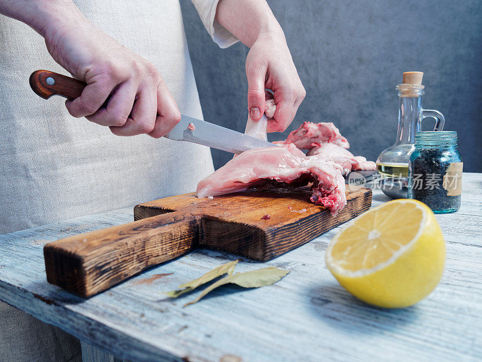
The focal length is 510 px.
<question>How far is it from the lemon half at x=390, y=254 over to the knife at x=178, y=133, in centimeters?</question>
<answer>I get 28.0 centimetres.</answer>
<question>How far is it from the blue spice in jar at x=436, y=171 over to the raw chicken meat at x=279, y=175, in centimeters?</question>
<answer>I get 15.7 centimetres.</answer>
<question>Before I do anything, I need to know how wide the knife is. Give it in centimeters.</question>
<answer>Around 2.9 centimetres across.</answer>
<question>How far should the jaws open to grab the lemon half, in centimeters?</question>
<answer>6.8 centimetres wide.</answer>
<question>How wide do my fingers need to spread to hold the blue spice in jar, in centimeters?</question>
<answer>My estimate is 5.1 centimetres.</answer>
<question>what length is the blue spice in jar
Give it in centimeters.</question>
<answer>I make the blue spice in jar about 8.0 centimetres.</answer>
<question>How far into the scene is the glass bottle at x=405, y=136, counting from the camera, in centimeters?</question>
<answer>Close to 63.6 centimetres.</answer>
